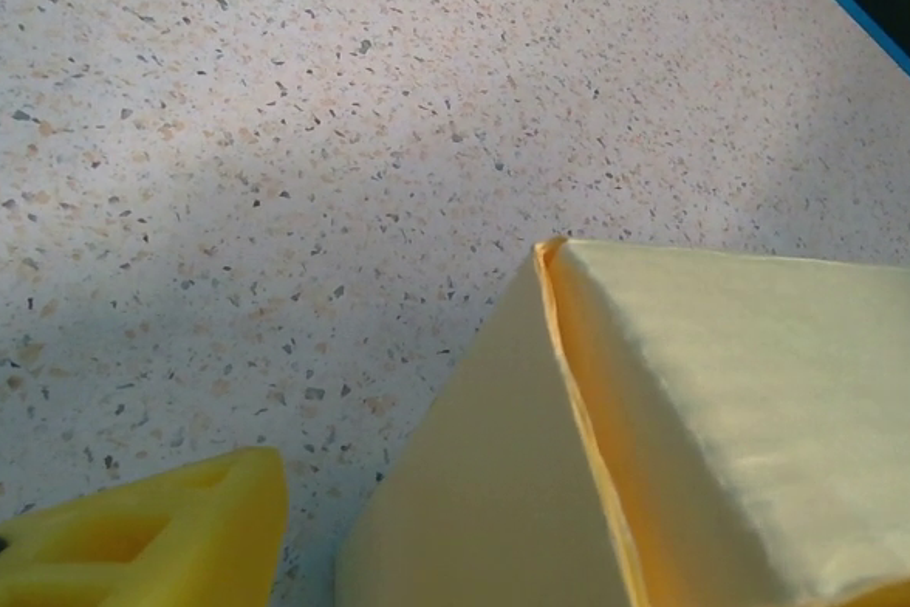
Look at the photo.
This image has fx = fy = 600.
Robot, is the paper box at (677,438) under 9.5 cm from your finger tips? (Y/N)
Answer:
Y
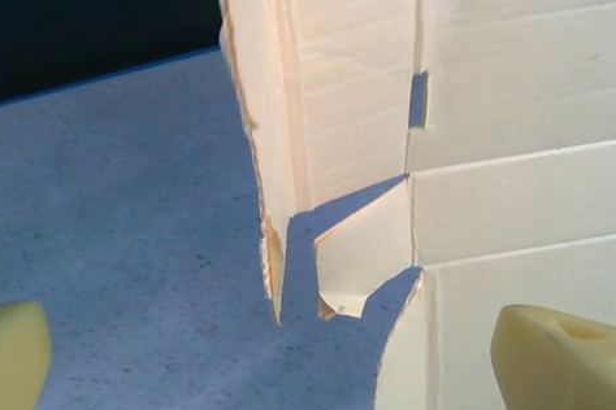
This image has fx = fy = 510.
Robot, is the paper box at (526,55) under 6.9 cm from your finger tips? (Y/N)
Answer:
N
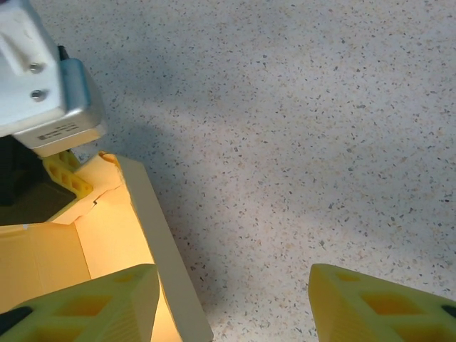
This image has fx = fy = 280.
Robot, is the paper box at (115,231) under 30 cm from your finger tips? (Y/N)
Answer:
Y
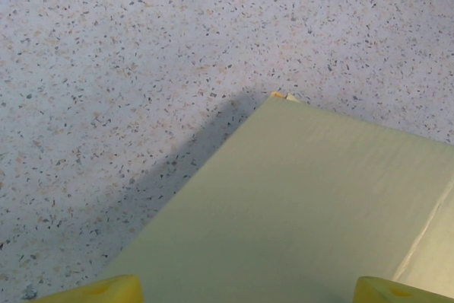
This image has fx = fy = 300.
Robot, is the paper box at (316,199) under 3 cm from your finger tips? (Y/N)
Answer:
N
